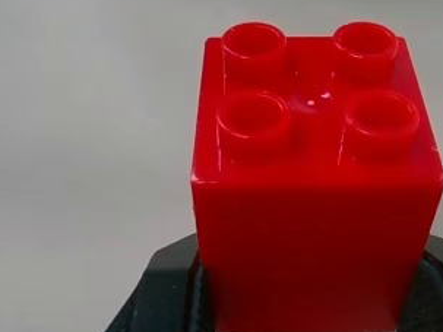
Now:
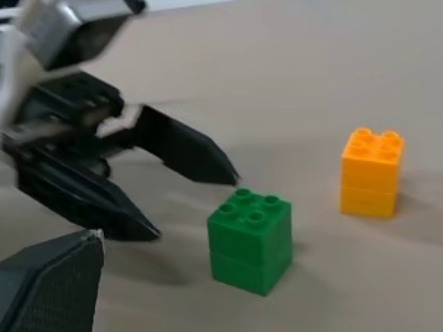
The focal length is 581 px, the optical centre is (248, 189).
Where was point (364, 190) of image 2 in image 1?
out of view
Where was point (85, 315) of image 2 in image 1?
on the gripper
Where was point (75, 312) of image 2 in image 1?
on the gripper
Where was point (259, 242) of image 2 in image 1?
out of view
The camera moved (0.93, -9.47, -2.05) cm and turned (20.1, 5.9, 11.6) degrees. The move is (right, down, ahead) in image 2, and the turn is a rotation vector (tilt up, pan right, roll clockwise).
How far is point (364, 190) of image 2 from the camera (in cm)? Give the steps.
Same point in image 1: out of view, so can't triangulate
Estimated depth ~ 32.3 cm
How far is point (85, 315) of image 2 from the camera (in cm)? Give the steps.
Same point in image 1: it moves with the camera, so can't triangulate
Estimated depth ~ 9.0 cm
